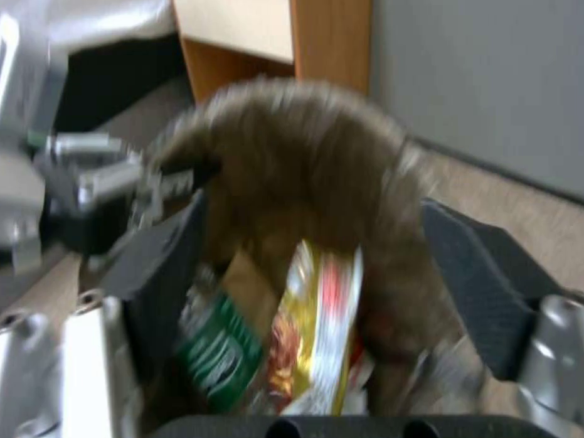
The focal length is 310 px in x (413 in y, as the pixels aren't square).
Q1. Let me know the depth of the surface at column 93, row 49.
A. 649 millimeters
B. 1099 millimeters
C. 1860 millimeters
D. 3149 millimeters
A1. A

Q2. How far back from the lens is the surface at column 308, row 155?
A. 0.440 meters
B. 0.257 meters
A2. B

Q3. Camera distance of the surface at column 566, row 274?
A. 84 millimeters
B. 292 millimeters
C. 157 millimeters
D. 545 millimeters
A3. D

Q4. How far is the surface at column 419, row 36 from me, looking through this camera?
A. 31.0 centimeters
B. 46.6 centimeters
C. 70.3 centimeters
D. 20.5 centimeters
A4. C

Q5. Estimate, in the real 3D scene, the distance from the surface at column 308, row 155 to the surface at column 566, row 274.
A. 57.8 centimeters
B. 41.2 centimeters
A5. A

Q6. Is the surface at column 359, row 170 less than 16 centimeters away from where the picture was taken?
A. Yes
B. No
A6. B

